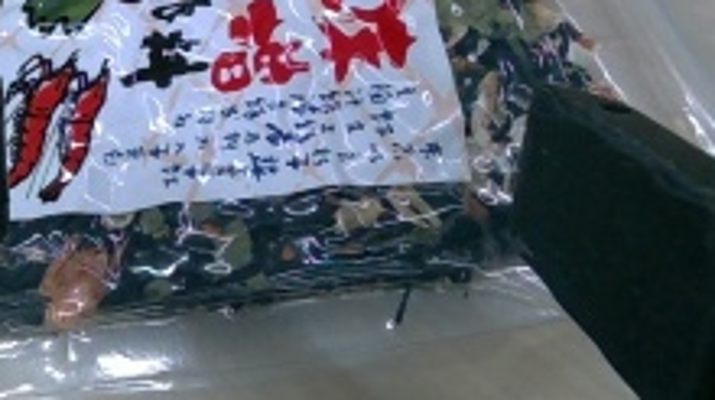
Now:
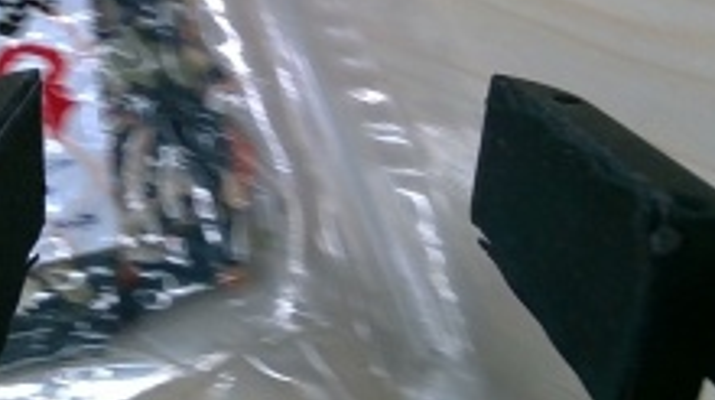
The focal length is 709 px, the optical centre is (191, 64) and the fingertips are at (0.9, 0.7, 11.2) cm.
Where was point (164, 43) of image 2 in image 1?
out of view
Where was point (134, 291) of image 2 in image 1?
[488, 224]
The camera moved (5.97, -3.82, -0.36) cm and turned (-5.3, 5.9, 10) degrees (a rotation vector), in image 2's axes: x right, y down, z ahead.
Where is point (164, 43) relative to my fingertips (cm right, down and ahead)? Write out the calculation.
Same point in image 1: out of view, so can't triangulate
Depth ≈ 17.7 cm
Right of the camera = (x - centre x) × depth / focal length = (164 - 191) × 17.7 / 709 = -0.7 cm
Down from the camera = (y - centre y) × depth / focal length = (43 - 64) × 17.7 / 709 = -0.5 cm
From the fingertips = (right, down, depth) - fingertips = (-0.7, -0.5, 17.7) - (0.9, 0.7, 11.2) = (-1.6, -1.2, 6.5) cm
If I closed now, would that point be between the fingertips? no
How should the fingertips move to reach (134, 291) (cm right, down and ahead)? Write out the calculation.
Same point in image 1: (488, 224)
Lens distortion: small
With the camera's turn undone = (488, 224) rotated by (5.3, -5.9, -10) degrees = (419, 107)
Disparity in x = 419 - 134 = 285 px
Pixels from centre = 419 - 191 = 228 px
Depth = (focal length × move right - pixels from centre × move ahead) / disparity = (709 × 5.97 - 228 × (-0.36)) / 285 = (4232.73 - (-82.08)) / 285 = 4314.81 / 285 = 15.1 cm
Right of the camera = (x - centre x) × depth / focal length = (134 - 191) × 15.1 / 709 = -1.2 cm
Down from the camera = (y - centre y) × depth / focal length = (291 - 64) × 15.1 / 709 = 4.8 cm
From the fingertips = (right, down, depth) - fingertips = (-1.2, 4.8, 15.1) - (0.9, 0.7, 11.2) = (-2.1, 4.1, 3.9) cm
If I closed now, would that point be between the fingertips? no
